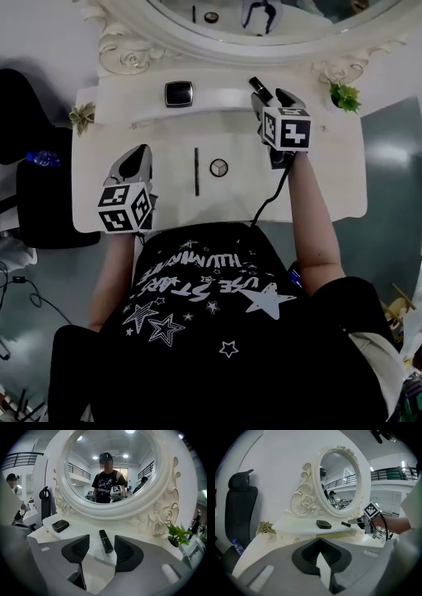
Q1. Which one is deeper in the image, the black lipstick tube @ (106, 541) or the spot at pixel (71, 471)?
Options: the black lipstick tube @ (106, 541) | the spot at pixel (71, 471)
A1. the spot at pixel (71, 471)

Q2. I need to know: is the spot at pixel (98, 505) over 8 cm from the camera?
Options: No | Yes
A2. Yes

Q3. Please tell me whether the spot at pixel (75, 530) or the spot at pixel (86, 522) is farther from the camera.
Options: the spot at pixel (86, 522) | the spot at pixel (75, 530)
A3. the spot at pixel (86, 522)

Q4. For the spot at pixel (137, 478) and the spot at pixel (136, 532), whose distance to the camera is larger?
Options: the spot at pixel (136, 532) | the spot at pixel (137, 478)
A4. the spot at pixel (137, 478)

Q5. what depth is the spot at pixel (121, 534) at
Options: 35 cm | 73 cm | 17 cm | 8 cm
A5. 17 cm

Q6. Tell me the distance between the spot at pixel (86, 522) and the black lipstick tube @ (106, 541).
Options: 13 cm | 8 cm
A6. 13 cm

Q7. Distance of the spot at pixel (98, 505) relative to the spot at pixel (136, 532)?
Options: 17 cm | 7 cm | 26 cm | 11 cm
A7. 17 cm

